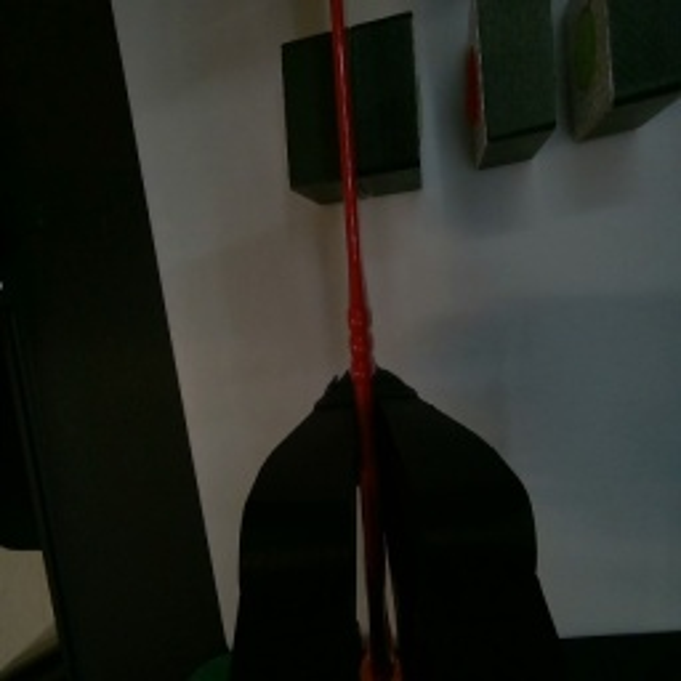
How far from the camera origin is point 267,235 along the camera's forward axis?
0.19 metres

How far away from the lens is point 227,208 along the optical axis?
0.651ft

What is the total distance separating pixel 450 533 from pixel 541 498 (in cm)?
12.3

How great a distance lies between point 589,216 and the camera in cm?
16.1

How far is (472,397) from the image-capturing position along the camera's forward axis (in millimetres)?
177

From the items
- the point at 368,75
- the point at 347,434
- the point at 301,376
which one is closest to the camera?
the point at 347,434

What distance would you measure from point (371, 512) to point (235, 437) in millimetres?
120

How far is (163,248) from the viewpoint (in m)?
0.21

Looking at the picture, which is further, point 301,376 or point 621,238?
point 301,376

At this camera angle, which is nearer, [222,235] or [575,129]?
[575,129]

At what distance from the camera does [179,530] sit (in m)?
0.22

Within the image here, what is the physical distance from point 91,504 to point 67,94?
16.7cm

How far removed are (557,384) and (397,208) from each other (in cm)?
8.5

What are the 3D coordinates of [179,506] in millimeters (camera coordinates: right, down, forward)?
(-86, 65, 217)

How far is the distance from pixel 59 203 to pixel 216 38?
0.11 metres

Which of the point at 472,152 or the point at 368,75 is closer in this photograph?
the point at 368,75

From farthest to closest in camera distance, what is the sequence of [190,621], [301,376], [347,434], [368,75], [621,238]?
[190,621], [301,376], [621,238], [368,75], [347,434]

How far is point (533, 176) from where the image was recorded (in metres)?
0.17

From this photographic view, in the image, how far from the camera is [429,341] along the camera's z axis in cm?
17.9

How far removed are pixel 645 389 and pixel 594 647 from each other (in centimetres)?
8.3

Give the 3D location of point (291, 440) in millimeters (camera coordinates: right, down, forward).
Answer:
(-11, 16, 92)

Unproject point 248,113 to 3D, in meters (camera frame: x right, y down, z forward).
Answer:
(-0.044, -0.079, 0.192)

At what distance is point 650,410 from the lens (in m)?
0.16
